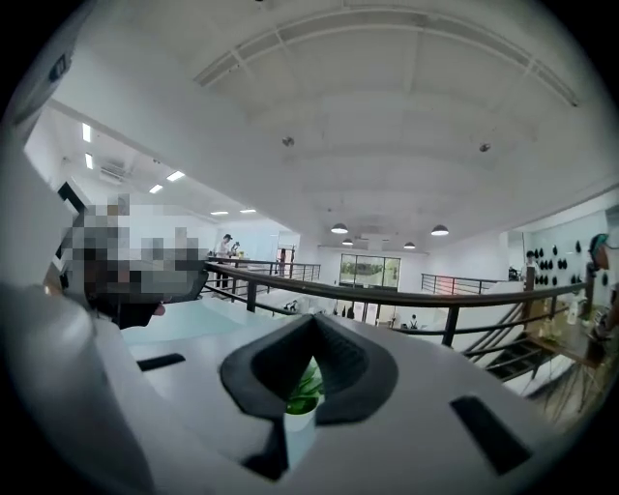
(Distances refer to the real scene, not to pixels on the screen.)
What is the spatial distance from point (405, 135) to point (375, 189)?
187.9 centimetres

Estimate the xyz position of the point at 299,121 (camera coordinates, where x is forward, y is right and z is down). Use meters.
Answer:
(2.203, -0.278, -2.260)

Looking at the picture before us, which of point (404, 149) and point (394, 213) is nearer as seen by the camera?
point (404, 149)

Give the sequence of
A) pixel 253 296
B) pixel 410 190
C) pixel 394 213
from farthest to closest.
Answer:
pixel 394 213, pixel 410 190, pixel 253 296

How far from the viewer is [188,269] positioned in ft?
3.468

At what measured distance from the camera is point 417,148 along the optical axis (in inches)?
89.21

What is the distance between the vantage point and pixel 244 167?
2.470m

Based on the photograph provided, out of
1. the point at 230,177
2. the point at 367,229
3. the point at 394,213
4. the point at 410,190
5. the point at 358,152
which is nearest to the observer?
the point at 230,177

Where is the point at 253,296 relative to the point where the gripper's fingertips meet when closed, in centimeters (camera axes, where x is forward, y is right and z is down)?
(89.7, -44.3, 33.4)

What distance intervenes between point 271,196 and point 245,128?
5.469ft

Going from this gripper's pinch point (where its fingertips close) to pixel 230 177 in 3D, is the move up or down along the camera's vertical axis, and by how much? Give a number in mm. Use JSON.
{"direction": "up", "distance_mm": 1261}

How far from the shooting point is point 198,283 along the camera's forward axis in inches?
38.88

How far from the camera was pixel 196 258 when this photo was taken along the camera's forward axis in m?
1.071

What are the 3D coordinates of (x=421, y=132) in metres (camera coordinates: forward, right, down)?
(1.900, 1.937, -2.026)

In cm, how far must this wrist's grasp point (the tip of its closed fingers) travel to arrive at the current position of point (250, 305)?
106.9

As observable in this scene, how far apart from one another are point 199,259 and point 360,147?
332.1 centimetres

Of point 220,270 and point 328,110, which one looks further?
point 328,110

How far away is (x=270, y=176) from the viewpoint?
3.199m

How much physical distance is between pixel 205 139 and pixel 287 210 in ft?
9.476

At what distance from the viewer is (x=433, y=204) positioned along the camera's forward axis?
3.825 meters

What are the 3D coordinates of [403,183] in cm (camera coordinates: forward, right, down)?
(339.9, 240.0, -164.4)

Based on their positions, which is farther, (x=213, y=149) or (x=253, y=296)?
(x=213, y=149)

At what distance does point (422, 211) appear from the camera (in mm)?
4361

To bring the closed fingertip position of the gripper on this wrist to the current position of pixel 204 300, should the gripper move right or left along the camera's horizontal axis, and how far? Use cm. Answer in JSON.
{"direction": "left", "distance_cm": 83.1}

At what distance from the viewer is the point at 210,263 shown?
116.3 centimetres

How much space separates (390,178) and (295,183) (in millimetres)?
2677

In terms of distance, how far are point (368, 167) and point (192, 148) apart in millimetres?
3502
